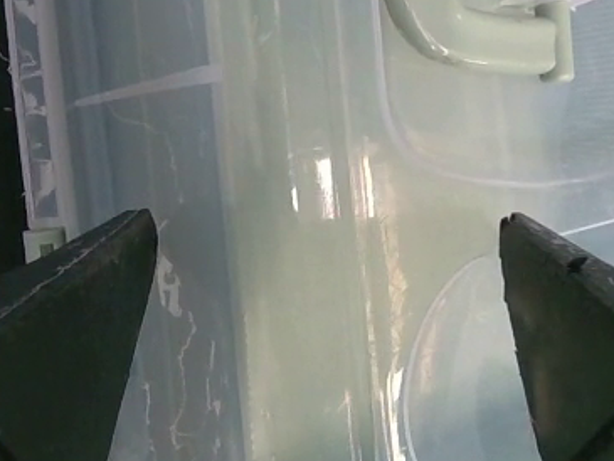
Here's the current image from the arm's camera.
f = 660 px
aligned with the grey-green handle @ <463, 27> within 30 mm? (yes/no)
No.
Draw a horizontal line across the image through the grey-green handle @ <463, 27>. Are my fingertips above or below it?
Below.
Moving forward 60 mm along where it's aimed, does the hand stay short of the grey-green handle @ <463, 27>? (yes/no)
No.
